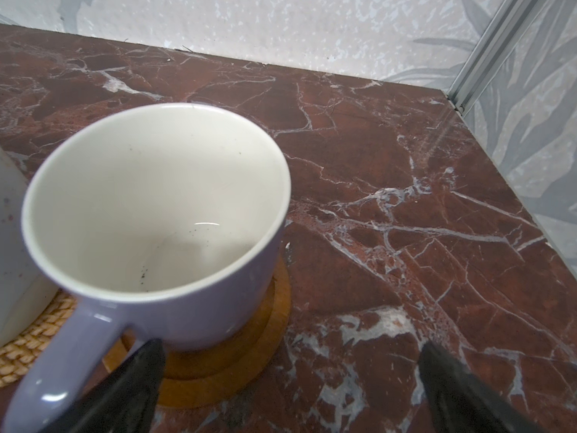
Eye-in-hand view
**Question:** Is the pointing axis of your fingers within 35 mm of the amber coaster at x=206, y=374? Yes or no?
**Answer:** no

**Question:** From the camera, how far is the amber coaster at x=206, y=374?
**Answer:** Somewhere near 127 mm.

**Question:** how to center the jaws on the rattan coaster at x=3, y=367? left or right, up or down, how much
**Answer:** Shift 139 mm left and 36 mm down.

**Question:** Which horizontal and vertical shift centers the end effector on the lavender-grey mug at x=145, y=168?
**Answer:** Correction is 62 mm left and 49 mm up.

